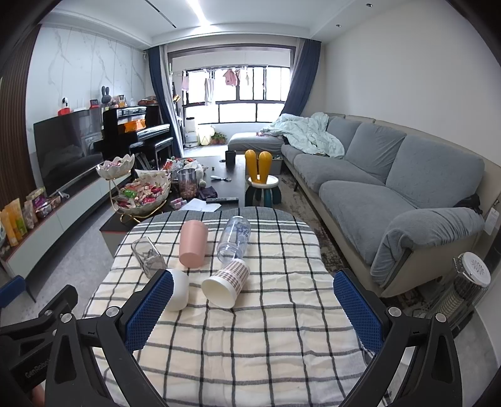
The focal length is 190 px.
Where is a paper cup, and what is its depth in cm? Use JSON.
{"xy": [221, 289], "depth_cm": 32.8}
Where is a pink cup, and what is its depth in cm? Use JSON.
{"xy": [193, 231], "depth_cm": 46.2}
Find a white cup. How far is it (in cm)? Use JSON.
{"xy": [178, 301], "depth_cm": 31.5}
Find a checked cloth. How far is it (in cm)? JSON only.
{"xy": [287, 345], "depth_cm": 27.8}
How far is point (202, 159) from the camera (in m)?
1.67
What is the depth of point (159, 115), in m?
2.97
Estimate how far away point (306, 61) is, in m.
2.50
